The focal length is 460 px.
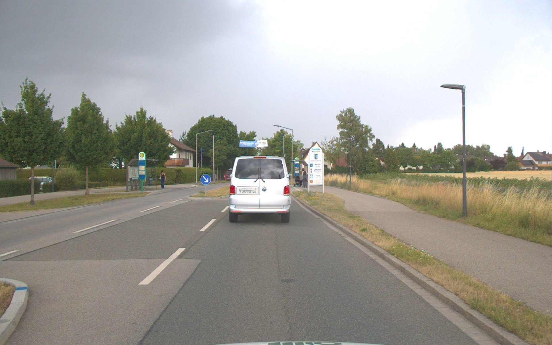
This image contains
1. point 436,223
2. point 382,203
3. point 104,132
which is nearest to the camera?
point 436,223

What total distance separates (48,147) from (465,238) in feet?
72.5

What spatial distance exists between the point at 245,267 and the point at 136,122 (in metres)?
38.9

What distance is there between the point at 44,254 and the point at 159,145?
34548 mm

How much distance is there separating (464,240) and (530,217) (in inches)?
98.6

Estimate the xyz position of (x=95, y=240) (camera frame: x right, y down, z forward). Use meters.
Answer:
(-4.14, 1.51, 10.41)

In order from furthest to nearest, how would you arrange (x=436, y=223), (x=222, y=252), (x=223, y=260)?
(x=436, y=223) → (x=222, y=252) → (x=223, y=260)

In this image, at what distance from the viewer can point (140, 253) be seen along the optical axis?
8.71 m

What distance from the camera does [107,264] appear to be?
756cm

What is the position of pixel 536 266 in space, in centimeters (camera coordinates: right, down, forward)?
(423, 152, 769)

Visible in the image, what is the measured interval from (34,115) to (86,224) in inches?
553

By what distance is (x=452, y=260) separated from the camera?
7.97 meters

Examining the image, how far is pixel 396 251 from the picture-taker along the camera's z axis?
8464 millimetres

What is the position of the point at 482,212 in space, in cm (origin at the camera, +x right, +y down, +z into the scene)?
(632, 127, 1450)

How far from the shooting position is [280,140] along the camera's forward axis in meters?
76.7

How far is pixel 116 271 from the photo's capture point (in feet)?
23.2

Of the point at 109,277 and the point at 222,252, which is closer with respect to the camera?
the point at 109,277

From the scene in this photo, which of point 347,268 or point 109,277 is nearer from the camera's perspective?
point 109,277

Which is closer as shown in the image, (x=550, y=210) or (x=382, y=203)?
(x=550, y=210)

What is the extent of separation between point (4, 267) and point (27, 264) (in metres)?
0.39

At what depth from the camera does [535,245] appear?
9.92 m

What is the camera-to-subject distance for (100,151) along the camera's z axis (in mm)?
32353

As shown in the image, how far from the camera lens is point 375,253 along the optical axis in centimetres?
893
